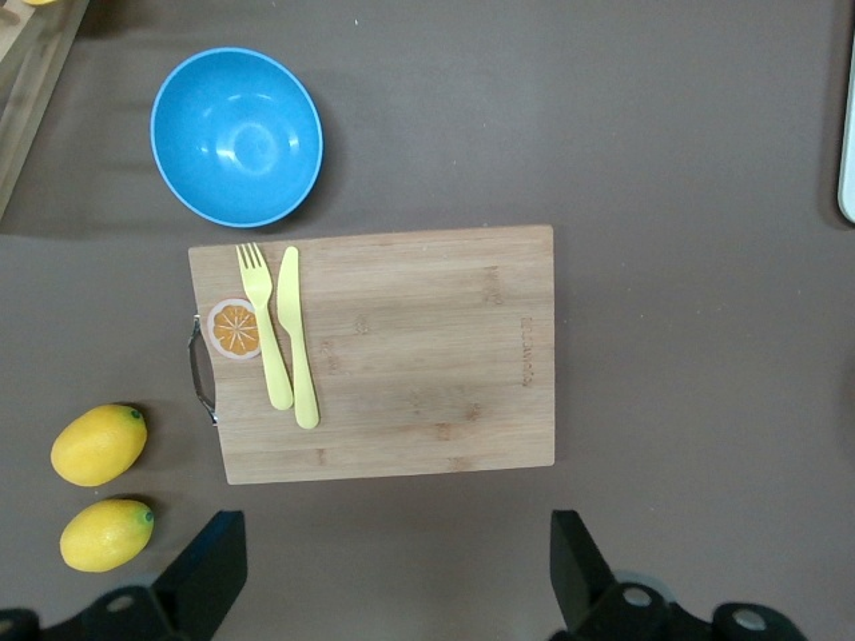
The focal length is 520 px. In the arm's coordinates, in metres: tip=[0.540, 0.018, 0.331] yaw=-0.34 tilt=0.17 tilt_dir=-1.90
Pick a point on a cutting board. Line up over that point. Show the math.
Cutting board: pixel (432, 323)
Spot straight below the gripper: (419, 303)
Gap right in the image ≈ 0.011 m
Gap up in the image ≈ -0.020 m
Image right, in the arm's axes = (cos(yaw), sin(yaw)) = (cos(-0.34), sin(-0.34)) = (0.943, -0.333)
Image up, in the arm's axes = (-sin(yaw), cos(yaw)) = (0.333, 0.943)
Move = gap right * image right + gap up * image up = 0.011 * (0.943, -0.333) + (-0.020) * (0.333, 0.943) = (0.004, -0.023) m
Target = tip + move = (0.540, 0.018) + (0.004, -0.023) = (0.544, -0.005) m
Length of the move = sqrt(0.004^2 + (-0.023)^2) = 0.023 m
Lined up before moving (within 0.02 m)? 0.023 >= 0.02, so no
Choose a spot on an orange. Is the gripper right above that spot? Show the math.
Orange: pixel (233, 327)
Spot straight below the gripper: (419, 303)
Gap right in the image ≈ -0.171 m
Gap up in the image ≈ -0.018 m
Image right, in the arm's axes = (cos(yaw), sin(yaw)) = (cos(-0.34), sin(-0.34)) = (0.943, -0.333)
Image up, in the arm's axes = (-sin(yaw), cos(yaw)) = (0.333, 0.943)
Move = gap right * image right + gap up * image up = -0.171 * (0.943, -0.333) + (-0.018) * (0.333, 0.943) = (-0.167, 0.040) m
Target = tip + move = (0.540, 0.018) + (-0.167, 0.040) = (0.373, 0.058) m
Length of the move = sqrt((-0.167)^2 + 0.040^2) = 0.172 m
Lined up (within 0.02 m)? 0.172 >= 0.02, so no
